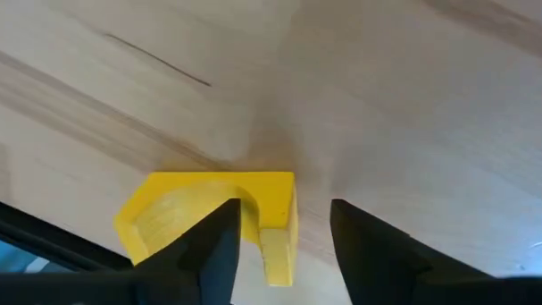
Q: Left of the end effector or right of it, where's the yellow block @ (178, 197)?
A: With respect to the fingers, the yellow block @ (178, 197) is located on the left.
